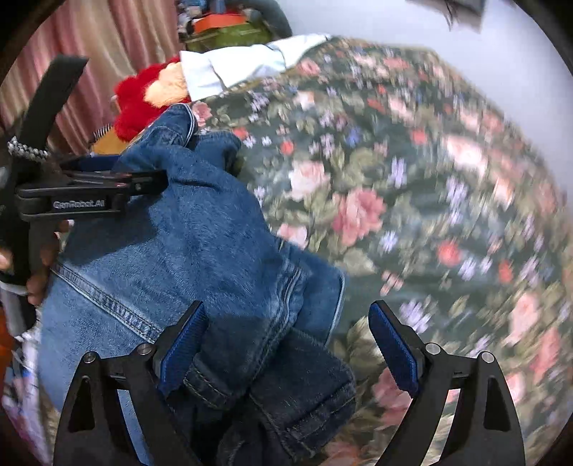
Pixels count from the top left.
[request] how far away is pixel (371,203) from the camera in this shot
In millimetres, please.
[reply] 189 millimetres
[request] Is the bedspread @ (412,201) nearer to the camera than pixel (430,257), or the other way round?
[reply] pixel (430,257)
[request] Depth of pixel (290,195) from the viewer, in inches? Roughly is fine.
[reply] 9 inches
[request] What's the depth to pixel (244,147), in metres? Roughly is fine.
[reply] 0.24 metres
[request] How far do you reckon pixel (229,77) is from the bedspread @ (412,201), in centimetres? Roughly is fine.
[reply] 42 centimetres
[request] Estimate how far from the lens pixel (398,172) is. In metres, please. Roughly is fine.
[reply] 0.19 metres
